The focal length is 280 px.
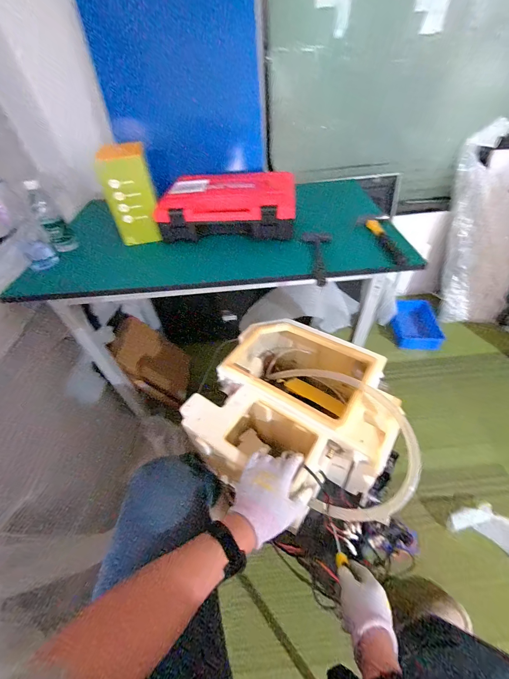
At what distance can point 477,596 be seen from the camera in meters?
0.83

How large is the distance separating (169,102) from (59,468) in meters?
1.10

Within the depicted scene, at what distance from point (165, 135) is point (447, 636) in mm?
1404

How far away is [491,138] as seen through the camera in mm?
1148

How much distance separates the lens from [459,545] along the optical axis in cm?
88.7

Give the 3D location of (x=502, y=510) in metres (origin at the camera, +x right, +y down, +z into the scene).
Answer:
(0.866, 0.596, 0.975)

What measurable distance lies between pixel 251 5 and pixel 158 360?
1.17m

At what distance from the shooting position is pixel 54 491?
674 mm

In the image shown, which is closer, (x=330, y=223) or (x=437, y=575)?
(x=330, y=223)

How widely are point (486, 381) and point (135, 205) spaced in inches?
59.74

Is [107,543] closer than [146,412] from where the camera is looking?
Yes

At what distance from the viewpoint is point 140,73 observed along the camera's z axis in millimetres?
805

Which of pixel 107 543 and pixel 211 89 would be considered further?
pixel 211 89

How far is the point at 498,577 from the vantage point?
0.82 metres

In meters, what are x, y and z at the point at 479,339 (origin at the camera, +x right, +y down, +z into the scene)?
(1.269, -0.001, 1.576)

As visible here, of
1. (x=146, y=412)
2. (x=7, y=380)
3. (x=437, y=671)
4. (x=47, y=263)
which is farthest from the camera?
(x=146, y=412)

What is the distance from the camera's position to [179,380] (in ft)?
4.06

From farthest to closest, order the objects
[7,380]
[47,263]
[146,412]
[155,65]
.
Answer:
[146,412] > [155,65] > [47,263] > [7,380]

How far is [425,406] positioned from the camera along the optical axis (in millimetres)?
1111

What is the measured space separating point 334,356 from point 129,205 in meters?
0.67

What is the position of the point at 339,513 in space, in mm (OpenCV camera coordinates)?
(142, 289, 465)

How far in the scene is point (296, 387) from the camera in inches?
28.51

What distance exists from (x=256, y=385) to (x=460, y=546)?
2.938ft
